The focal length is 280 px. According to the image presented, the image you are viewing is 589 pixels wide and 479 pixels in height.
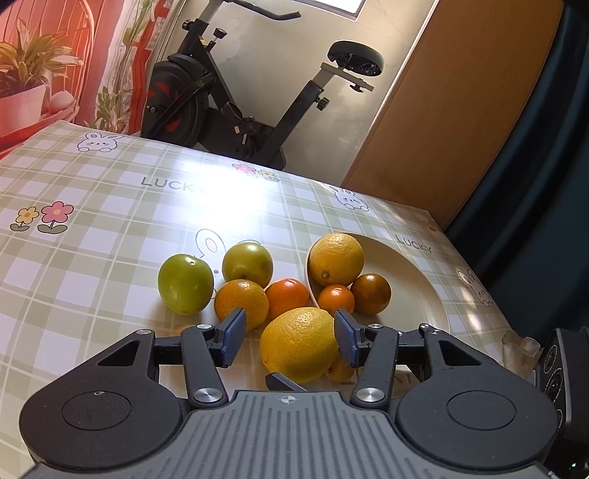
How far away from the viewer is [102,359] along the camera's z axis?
68 mm

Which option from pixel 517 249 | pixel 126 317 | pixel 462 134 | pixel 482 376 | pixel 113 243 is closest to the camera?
pixel 482 376

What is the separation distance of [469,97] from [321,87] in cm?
52.5

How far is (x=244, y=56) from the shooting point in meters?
1.080

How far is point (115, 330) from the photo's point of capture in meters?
0.171

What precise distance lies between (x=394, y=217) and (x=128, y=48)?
936 mm

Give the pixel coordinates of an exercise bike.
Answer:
[235,103]

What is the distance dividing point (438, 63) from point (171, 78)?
3.298ft

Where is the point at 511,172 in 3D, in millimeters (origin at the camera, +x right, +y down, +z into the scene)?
(541, -186, 485)

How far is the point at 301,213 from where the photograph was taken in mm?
392

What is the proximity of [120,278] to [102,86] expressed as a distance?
733 mm

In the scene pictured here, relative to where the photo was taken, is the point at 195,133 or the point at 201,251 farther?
the point at 195,133

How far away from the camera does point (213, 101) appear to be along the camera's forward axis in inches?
39.54

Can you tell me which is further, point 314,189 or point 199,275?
point 314,189

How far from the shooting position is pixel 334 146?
132.5 centimetres

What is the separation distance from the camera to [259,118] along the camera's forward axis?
4.115 feet

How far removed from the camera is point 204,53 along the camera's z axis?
2.810ft

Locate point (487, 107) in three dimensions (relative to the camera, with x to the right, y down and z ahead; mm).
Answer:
(471, -336, 458)
